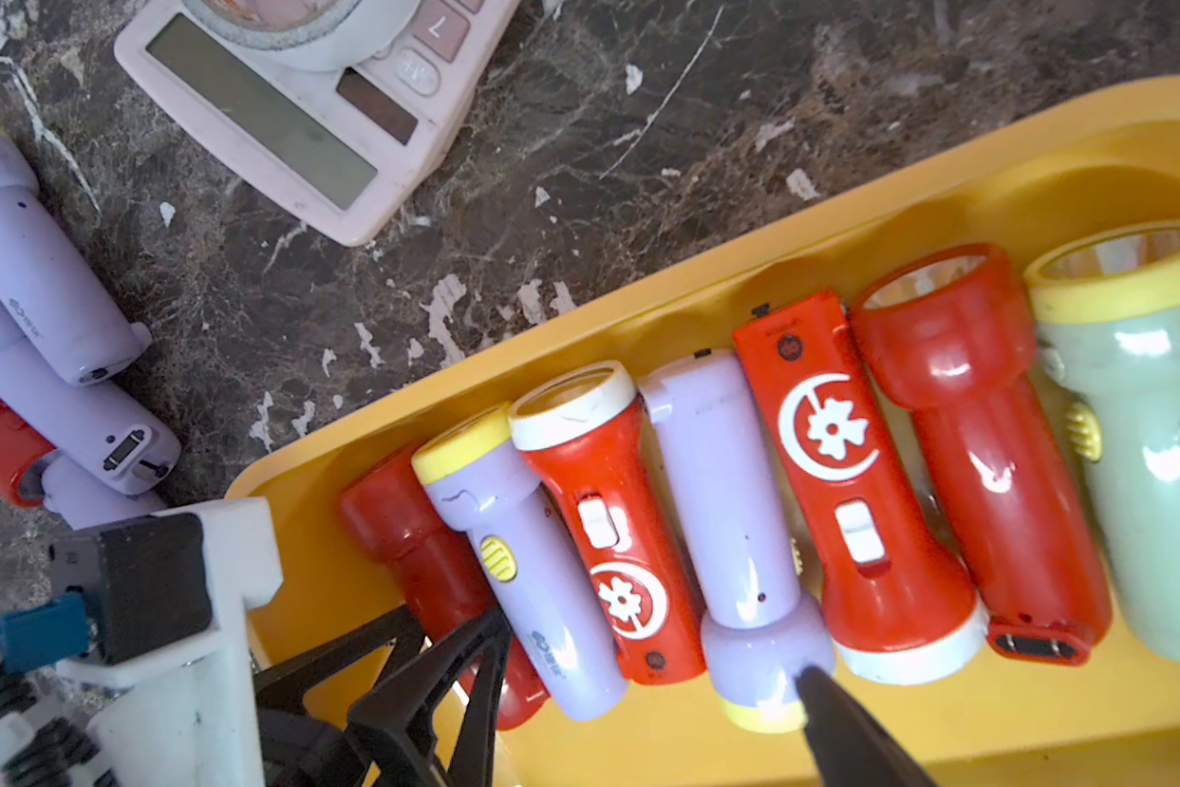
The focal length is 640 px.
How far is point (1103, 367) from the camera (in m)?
0.167
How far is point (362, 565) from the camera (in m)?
0.276
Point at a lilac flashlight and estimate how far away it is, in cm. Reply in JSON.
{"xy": [108, 434], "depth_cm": 30.9}
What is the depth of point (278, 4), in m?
0.232
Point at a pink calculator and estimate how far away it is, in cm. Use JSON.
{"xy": [336, 125], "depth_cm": 25.3}
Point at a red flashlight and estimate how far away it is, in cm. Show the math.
Location: (944, 327)
Edge pixels: (920, 260), (1060, 662)
Span in pixels = sqrt((1060 - 920)^2 + (662 - 260)^2) = 426 px
Actual span ≈ 11.8 cm
Depth = focal length * actual span / span in pixels = 640 * 11.8 / 426 = 17.7 cm
